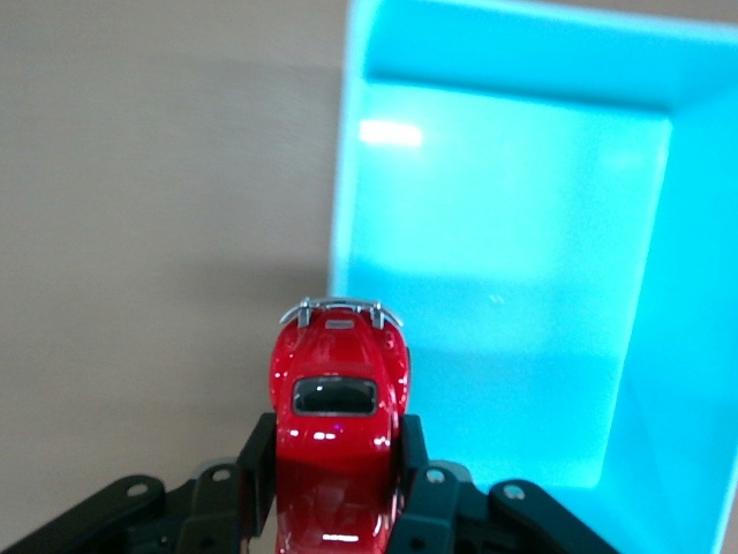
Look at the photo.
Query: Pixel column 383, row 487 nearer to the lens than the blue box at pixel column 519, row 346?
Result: Yes
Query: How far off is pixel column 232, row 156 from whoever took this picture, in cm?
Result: ~30.1 cm
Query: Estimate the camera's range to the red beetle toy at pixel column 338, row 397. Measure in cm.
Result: ~12.4 cm
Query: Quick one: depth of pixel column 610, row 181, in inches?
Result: ~12.6 in
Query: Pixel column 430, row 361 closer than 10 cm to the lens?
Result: No
